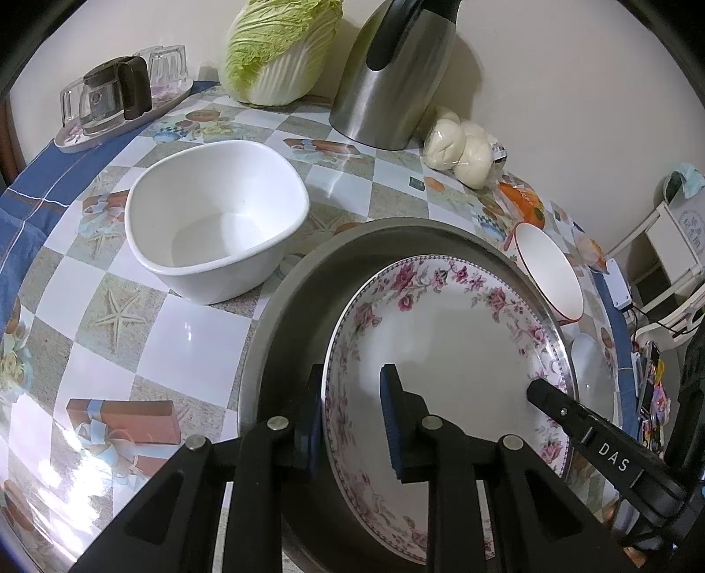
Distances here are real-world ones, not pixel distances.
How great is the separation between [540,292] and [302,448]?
0.215 m

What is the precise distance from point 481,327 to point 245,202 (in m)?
0.206

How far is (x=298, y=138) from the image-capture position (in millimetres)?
282

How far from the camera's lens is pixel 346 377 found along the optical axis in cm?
13.0

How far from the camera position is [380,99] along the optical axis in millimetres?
267

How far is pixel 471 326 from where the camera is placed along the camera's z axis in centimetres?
18.0

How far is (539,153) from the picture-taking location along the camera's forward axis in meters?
0.383

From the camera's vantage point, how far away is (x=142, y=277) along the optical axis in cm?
15.4

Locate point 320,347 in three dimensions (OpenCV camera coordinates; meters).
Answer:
(-0.014, 0.021, 0.124)

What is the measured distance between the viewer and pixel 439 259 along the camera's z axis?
162mm

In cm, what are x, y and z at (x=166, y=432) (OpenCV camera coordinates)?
(-10.9, 7.6, 11.8)

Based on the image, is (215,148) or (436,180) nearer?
(215,148)

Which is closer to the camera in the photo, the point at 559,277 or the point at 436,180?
the point at 559,277

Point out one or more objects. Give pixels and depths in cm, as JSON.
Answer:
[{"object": "flowered plate", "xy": [440, 352], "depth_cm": 16.7}, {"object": "metal tray", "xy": [300, 308], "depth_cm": 11.9}, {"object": "white square bowl", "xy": [215, 225], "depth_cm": 19.1}, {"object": "tabletop", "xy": [145, 352], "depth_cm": 13.4}]

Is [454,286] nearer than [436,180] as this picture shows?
Yes

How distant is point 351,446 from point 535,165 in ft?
1.946

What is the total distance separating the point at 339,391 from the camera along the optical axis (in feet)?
0.388

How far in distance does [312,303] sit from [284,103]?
13.49 inches
